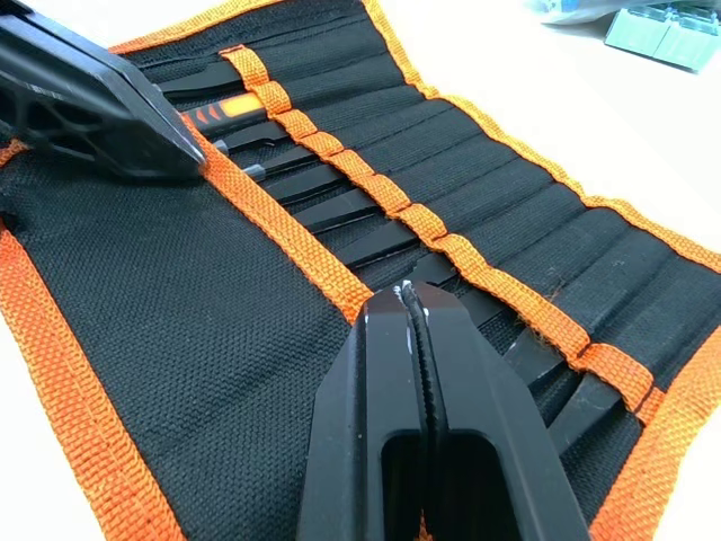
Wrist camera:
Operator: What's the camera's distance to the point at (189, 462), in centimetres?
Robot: 8.5
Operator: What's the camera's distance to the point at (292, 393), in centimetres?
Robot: 9.8
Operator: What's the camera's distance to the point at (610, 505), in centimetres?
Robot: 8.8
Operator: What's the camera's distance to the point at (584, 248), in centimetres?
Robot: 13.8
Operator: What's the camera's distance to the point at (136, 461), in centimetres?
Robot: 8.4
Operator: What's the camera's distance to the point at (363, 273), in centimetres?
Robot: 12.7
